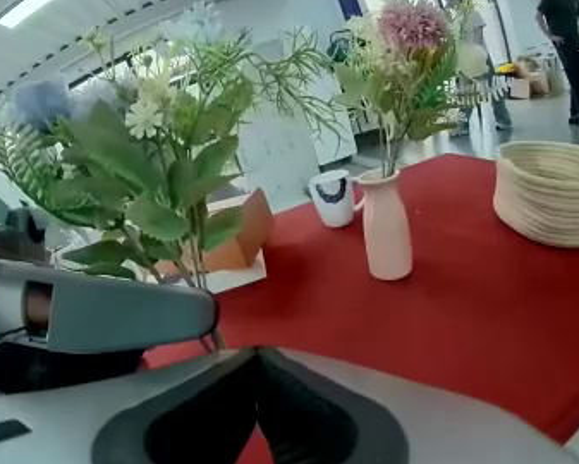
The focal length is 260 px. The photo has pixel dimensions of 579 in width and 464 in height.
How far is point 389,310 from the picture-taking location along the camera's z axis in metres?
0.269

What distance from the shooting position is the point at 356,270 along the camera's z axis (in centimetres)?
34.9

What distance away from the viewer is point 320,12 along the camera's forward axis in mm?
2688

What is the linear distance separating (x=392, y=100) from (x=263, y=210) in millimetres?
276

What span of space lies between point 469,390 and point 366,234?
0.190 meters

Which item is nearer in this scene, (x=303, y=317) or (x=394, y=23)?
(x=394, y=23)

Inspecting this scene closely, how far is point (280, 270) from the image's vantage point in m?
0.401

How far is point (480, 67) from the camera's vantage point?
19.9cm

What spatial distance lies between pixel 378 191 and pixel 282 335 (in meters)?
0.189

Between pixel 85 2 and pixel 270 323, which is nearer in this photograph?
pixel 270 323

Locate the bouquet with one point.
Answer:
[141,148]

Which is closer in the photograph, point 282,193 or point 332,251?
point 332,251

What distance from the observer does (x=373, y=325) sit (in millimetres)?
257

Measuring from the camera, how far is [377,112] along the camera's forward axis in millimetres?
259

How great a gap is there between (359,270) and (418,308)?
0.331 ft

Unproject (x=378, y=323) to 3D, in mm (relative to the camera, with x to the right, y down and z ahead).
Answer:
(92, 94, 257)

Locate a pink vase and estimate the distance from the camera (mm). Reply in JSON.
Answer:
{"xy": [389, 224], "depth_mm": 286}

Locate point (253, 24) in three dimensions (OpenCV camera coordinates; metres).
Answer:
(-0.374, -2.491, 2.580)

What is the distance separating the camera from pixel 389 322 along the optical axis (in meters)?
0.255
